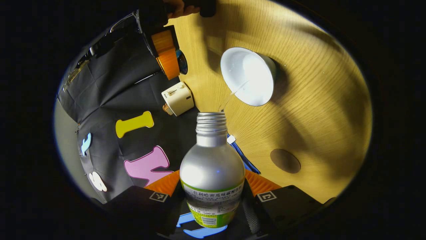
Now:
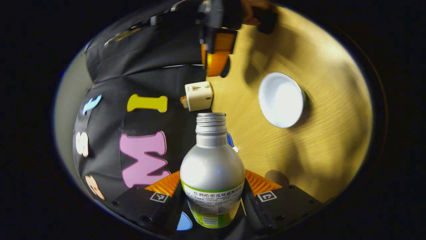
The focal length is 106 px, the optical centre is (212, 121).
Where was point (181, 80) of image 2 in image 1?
[157, 89]
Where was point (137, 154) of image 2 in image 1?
[146, 174]
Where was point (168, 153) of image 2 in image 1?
[172, 164]
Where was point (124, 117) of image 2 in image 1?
[119, 145]
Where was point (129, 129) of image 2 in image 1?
[128, 154]
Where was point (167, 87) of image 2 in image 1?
[146, 101]
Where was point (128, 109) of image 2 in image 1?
[119, 136]
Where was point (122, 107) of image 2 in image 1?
[113, 136]
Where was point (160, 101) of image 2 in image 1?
[145, 117]
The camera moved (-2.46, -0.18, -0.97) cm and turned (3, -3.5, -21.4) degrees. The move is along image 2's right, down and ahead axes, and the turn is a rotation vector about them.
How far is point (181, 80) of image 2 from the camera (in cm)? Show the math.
Match in image 1: (157, 89)
Lens distortion: too large to triangulate
Estimated depth: about 83.7 cm
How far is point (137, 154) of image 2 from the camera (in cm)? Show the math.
Match in image 1: (146, 174)
Lens distortion: too large to triangulate
Estimated depth: about 44.2 cm
